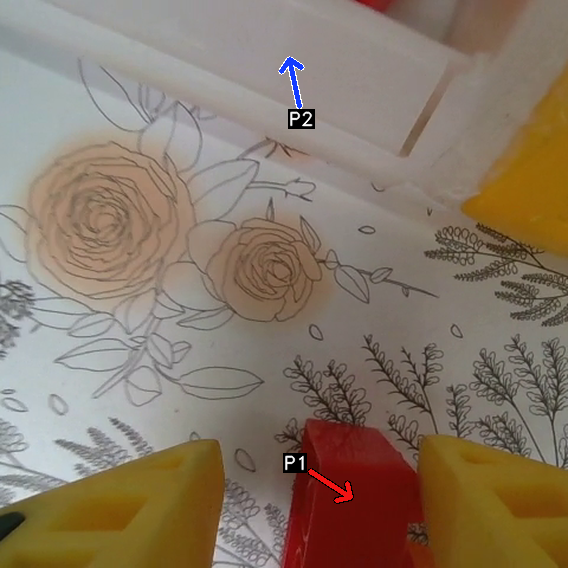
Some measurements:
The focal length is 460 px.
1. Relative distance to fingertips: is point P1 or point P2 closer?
Point P1.
